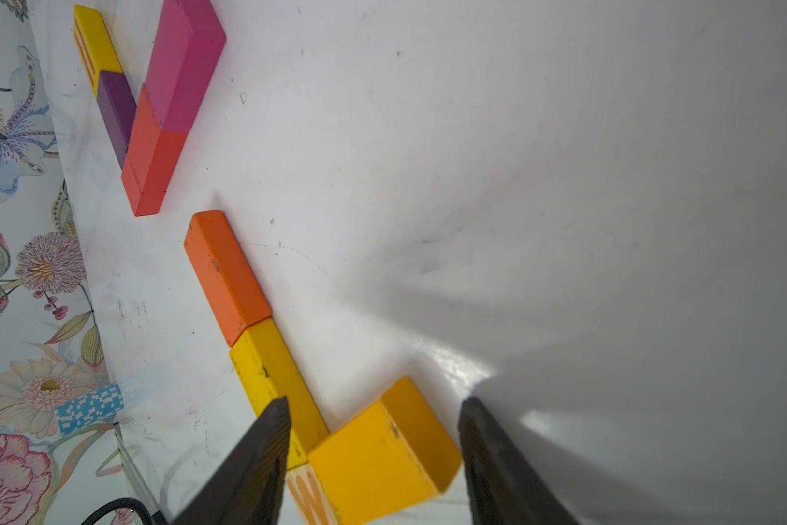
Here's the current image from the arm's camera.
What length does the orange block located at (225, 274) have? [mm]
58
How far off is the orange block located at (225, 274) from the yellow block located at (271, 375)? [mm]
48
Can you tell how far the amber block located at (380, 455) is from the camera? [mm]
102
